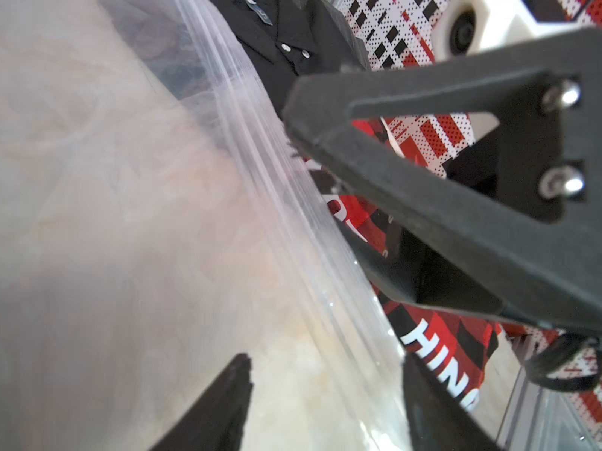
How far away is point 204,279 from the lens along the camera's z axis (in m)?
0.203

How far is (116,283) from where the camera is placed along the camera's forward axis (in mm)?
178

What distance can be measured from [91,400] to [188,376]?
0.048 metres

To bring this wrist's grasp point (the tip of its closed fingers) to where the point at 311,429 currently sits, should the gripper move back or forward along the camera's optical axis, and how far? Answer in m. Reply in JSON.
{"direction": "forward", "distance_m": 0.100}

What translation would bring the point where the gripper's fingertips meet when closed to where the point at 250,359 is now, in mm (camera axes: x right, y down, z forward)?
(-46, 45, 100)

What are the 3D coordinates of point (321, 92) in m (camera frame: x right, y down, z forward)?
(0.006, -0.033, 0.065)

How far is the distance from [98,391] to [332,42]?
0.430 m

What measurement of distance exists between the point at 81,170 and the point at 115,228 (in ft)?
0.154

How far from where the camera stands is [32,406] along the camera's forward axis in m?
0.143

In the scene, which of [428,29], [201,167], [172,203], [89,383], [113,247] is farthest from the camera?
[428,29]

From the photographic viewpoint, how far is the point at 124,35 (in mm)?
253

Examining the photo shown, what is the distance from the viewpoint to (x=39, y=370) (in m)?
0.149

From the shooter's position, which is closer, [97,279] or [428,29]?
[97,279]

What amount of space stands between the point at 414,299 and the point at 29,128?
0.881 ft

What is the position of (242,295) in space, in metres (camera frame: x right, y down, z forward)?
(-0.046, 0.053, 0.211)

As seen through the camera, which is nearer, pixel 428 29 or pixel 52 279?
pixel 52 279

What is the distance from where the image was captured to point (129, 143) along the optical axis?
0.217m

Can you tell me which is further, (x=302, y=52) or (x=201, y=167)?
(x=302, y=52)

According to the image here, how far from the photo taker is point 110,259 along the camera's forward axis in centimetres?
18.2

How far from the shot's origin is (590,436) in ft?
1.187

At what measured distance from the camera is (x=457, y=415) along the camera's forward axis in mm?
63

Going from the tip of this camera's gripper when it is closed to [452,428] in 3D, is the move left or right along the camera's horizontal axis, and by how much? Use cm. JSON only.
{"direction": "right", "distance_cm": 2.8}

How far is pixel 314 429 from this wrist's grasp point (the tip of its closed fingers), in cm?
14.1

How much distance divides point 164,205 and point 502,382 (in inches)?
17.54

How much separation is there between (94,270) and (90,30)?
20.5 cm

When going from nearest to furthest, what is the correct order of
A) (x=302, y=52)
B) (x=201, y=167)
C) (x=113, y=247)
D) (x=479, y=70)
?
(x=479, y=70) → (x=113, y=247) → (x=201, y=167) → (x=302, y=52)

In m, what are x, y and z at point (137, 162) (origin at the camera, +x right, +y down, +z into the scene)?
(-0.129, -0.047, 0.214)
